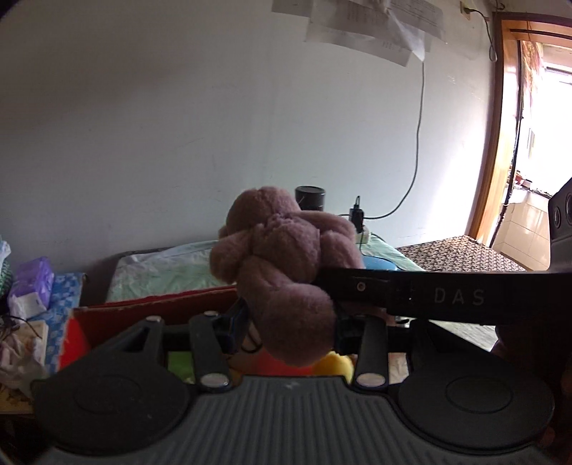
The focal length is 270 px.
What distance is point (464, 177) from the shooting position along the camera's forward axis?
1.181 metres

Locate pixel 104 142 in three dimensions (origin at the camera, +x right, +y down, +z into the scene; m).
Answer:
(-0.476, -0.240, 0.512)

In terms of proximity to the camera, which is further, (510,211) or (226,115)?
(510,211)

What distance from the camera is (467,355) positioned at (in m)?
0.063

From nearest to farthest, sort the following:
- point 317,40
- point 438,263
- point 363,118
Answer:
point 317,40 → point 363,118 → point 438,263

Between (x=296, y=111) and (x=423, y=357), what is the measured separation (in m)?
0.748

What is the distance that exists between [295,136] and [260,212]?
636 mm

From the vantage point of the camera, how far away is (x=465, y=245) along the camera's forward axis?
121.1cm

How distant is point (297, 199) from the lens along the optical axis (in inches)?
20.89

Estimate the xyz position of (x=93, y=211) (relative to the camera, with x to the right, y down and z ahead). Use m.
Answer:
(-0.539, -0.071, 0.561)

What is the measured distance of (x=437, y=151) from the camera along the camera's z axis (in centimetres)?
101.6

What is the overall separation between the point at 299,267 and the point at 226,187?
618 millimetres

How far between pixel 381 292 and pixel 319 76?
2.478 feet

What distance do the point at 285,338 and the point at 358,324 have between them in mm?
40

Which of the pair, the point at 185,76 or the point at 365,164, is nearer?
the point at 185,76

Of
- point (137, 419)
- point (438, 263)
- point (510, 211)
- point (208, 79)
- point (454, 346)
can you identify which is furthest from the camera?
point (510, 211)

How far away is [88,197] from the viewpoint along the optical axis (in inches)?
21.30

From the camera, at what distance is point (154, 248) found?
0.678 m

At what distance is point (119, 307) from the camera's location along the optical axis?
0.861 feet

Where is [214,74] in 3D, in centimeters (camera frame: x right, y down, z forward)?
(-20.4, -41.7, 56.5)

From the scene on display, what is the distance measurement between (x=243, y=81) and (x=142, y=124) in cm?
28.3

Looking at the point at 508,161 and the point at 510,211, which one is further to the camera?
the point at 510,211

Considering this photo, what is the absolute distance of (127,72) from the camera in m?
0.462
